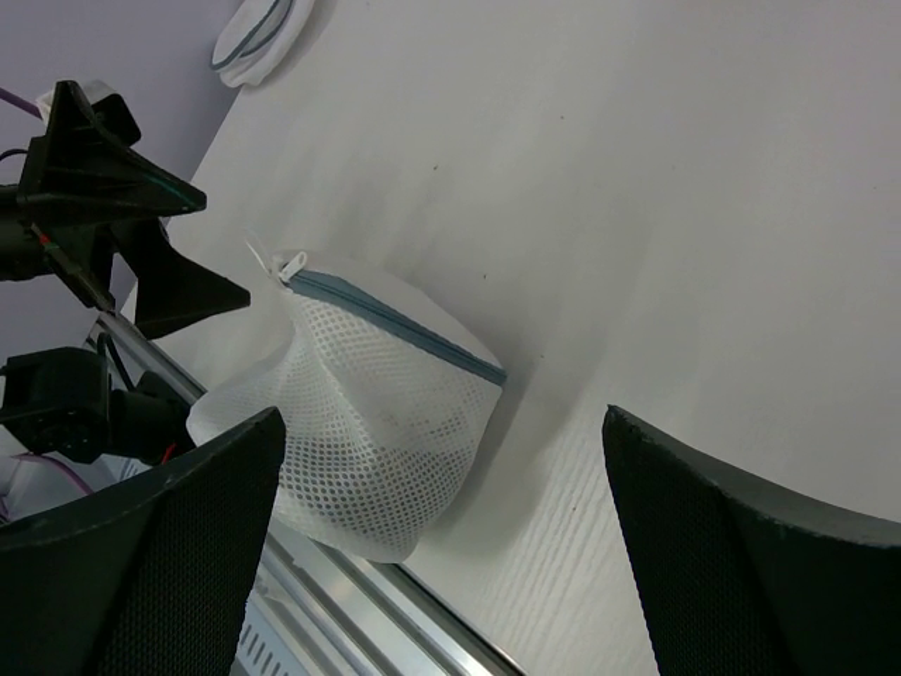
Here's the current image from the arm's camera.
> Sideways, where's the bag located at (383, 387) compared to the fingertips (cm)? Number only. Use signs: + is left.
3.0
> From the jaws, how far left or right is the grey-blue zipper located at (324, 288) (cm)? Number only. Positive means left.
5.9
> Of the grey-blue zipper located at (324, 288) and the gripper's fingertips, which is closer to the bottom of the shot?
the gripper's fingertips
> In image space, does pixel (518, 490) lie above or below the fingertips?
below
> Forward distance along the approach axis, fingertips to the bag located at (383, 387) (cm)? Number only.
8.3
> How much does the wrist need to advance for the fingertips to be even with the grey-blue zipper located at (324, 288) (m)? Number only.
0.118
